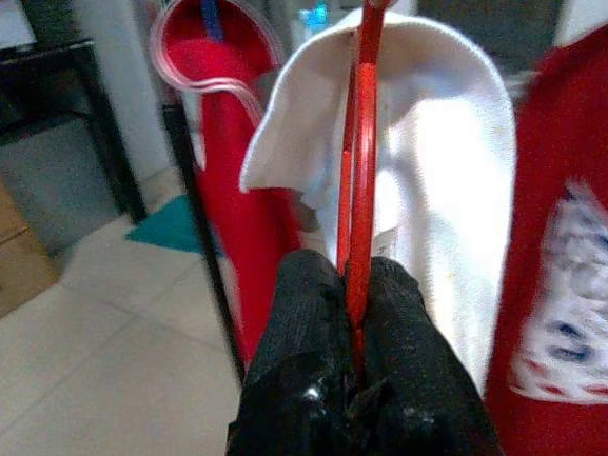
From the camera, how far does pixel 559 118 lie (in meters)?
0.340

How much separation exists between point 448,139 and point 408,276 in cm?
5.3

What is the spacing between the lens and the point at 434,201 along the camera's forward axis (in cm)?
12.3

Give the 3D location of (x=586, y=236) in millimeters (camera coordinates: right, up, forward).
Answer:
(216, -6, 322)

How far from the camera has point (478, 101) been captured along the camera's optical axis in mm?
109

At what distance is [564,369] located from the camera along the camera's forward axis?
36.3cm

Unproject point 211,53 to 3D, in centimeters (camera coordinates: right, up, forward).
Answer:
(-6.7, 12.5, 30.5)

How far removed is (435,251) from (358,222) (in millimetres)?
57

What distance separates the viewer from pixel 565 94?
1.091 ft

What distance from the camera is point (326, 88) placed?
12.3 centimetres

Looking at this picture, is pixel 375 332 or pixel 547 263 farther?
pixel 547 263

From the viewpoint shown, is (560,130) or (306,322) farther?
(560,130)

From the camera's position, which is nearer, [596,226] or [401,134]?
[401,134]

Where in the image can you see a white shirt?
(445, 182)

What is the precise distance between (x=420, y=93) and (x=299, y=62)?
3.5 cm

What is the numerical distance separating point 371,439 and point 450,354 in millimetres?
17

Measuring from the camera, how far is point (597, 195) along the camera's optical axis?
1.014ft

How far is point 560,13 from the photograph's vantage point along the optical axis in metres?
0.642

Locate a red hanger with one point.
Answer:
(359, 174)
